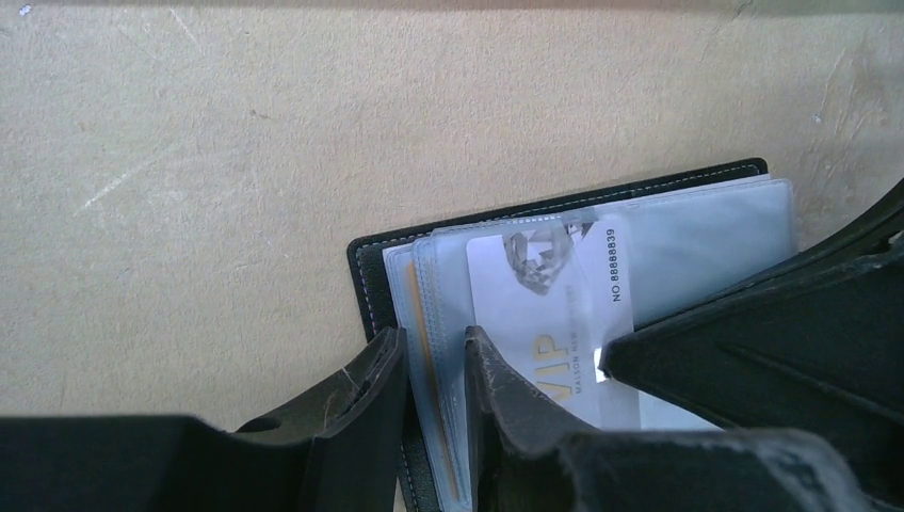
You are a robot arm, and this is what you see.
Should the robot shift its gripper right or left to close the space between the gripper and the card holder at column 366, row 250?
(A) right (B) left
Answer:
B
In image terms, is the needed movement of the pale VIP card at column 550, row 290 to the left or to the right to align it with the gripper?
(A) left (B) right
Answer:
A
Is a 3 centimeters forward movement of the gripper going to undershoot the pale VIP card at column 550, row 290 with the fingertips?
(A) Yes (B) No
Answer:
B
